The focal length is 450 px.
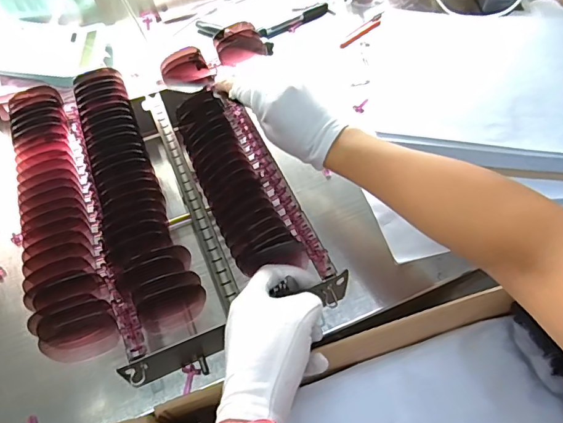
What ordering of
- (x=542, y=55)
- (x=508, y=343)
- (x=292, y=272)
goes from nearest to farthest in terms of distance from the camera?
1. (x=292, y=272)
2. (x=508, y=343)
3. (x=542, y=55)

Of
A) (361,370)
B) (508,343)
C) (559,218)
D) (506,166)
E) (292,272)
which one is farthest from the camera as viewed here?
(506,166)

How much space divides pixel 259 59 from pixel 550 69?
39.0cm

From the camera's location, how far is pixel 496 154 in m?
0.499

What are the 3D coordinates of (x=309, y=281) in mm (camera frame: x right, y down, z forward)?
(23, 58, 377)

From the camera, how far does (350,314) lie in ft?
1.446

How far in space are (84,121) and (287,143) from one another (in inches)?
8.08

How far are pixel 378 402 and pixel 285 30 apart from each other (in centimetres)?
55.3

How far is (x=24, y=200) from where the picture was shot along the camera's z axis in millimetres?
402

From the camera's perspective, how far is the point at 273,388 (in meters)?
0.286

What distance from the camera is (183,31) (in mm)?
709

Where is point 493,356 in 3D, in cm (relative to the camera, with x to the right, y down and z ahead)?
(19.9, 13.6, 43.2)

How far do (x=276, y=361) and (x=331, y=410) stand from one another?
0.134 metres

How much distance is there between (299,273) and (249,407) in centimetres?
12.1

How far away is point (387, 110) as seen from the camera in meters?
0.577

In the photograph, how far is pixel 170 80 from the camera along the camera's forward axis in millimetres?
512

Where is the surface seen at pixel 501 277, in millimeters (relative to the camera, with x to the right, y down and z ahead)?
(165, 49, 343)

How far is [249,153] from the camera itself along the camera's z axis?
454mm

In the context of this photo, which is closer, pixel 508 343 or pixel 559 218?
pixel 559 218

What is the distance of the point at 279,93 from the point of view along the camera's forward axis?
42.5cm

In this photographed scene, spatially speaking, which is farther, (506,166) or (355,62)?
(355,62)

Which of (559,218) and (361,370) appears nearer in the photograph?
(559,218)

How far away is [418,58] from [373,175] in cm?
30.3
